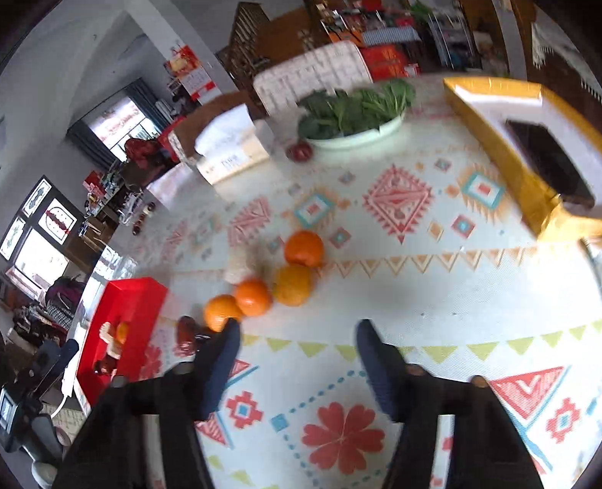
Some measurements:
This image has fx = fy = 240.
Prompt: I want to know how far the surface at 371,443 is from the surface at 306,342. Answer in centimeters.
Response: 9

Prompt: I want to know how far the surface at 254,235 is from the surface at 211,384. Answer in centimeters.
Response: 22

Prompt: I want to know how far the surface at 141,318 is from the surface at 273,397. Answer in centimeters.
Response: 21

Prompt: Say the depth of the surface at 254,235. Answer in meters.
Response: 0.27

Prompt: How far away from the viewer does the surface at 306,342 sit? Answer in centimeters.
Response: 17

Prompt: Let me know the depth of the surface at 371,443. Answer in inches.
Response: 4

